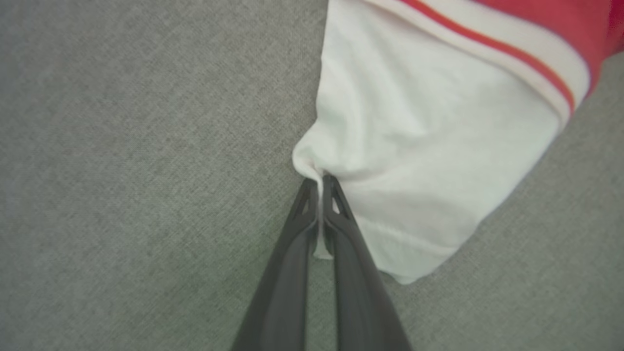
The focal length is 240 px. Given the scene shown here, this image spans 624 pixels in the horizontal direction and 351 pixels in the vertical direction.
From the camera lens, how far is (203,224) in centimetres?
10.4

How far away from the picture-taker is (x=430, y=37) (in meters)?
0.102

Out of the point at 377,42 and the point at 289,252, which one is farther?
the point at 377,42

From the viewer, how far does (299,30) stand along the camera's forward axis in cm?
10.3

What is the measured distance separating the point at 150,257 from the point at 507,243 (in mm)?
163

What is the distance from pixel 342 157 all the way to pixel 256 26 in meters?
0.069

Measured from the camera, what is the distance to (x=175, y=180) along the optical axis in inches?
4.09

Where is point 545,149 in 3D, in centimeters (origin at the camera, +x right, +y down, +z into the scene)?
(10.5, -0.8, 10.3)

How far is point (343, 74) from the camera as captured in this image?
0.102 m

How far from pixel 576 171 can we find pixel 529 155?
0.032 metres

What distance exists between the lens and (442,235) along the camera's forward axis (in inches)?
3.97

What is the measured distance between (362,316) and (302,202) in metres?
0.044

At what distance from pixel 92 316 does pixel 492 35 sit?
8.75 inches

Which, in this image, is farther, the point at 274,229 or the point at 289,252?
the point at 274,229

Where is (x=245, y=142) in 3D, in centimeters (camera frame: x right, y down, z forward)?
(-2.8, -1.1, 10.3)

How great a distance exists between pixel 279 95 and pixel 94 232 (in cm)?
10.5

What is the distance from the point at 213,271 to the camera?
0.104 m

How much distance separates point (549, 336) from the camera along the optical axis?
113mm

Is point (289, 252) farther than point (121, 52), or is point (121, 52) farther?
point (121, 52)

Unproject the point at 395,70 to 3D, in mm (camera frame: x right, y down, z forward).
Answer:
(36, -41, 101)

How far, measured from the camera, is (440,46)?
10.2cm
